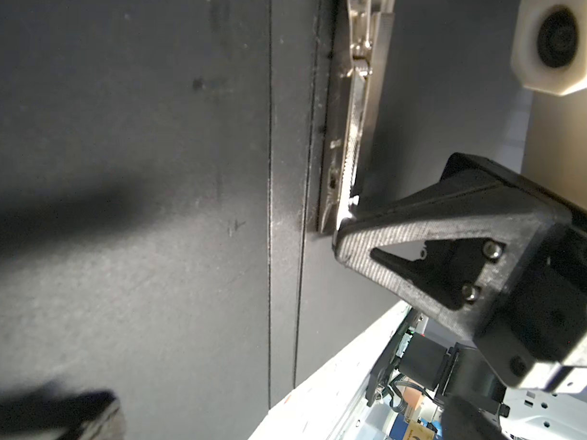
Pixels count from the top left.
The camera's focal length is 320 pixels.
Is the separation between the point at (x=23, y=256) and the camera under 100 mm?
A: Yes
B: No
A
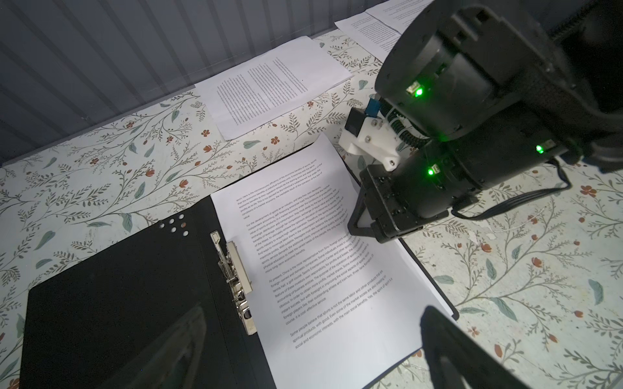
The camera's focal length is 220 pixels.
Is the separation between the point at (x=311, y=70) and the camera under 700 mm?
A: No
B: Yes
B
